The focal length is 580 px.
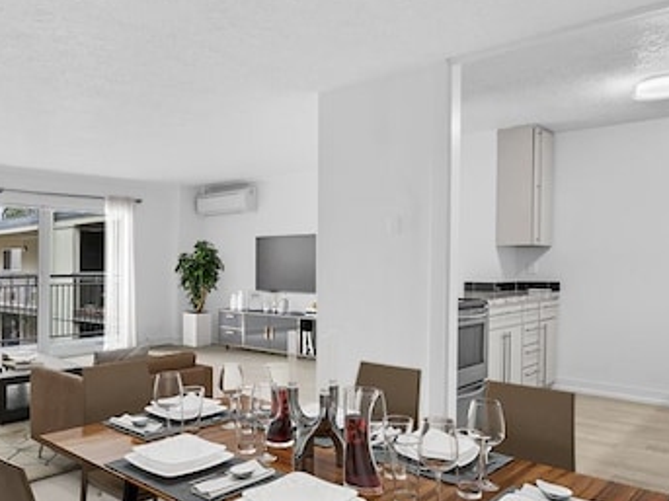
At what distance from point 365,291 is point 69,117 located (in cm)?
286

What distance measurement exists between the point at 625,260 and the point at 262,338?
4345mm

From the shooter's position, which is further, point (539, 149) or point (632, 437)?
point (539, 149)

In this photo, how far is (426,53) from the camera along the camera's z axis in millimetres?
3595

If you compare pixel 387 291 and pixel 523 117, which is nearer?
pixel 387 291

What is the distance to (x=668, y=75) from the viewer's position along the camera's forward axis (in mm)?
4424

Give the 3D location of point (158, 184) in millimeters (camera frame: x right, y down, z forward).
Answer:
(-2743, -1033, 8786)

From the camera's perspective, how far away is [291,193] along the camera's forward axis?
814cm

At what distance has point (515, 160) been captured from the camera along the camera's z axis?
5989mm

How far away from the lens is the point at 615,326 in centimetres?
603

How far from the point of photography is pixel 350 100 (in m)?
4.15

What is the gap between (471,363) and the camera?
14.9 feet

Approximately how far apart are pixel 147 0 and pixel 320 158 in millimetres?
1849

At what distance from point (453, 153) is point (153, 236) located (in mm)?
6057

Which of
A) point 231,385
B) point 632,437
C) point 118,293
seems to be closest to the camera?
point 231,385

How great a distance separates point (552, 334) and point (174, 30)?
4.75 metres

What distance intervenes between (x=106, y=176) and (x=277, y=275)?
9.13 ft

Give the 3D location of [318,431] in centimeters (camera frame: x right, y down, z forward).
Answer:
(-6, 57, 185)

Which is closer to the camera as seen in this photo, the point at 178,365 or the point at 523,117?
the point at 178,365

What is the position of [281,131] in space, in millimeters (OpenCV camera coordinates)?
(-518, -1112, 5488)

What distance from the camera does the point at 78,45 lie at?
3152mm

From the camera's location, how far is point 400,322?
3.83 meters

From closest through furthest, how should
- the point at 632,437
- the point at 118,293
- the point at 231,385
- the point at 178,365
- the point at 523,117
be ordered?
1. the point at 231,385
2. the point at 178,365
3. the point at 632,437
4. the point at 523,117
5. the point at 118,293
